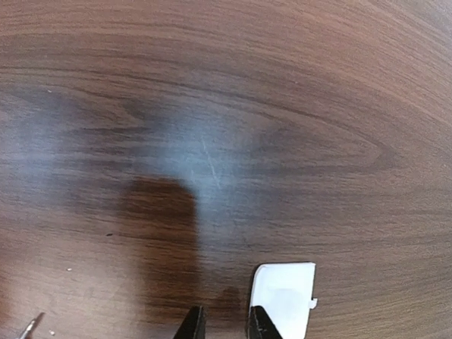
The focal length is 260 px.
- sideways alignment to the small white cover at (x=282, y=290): Right: 2.9 cm
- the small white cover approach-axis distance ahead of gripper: 2.6 cm
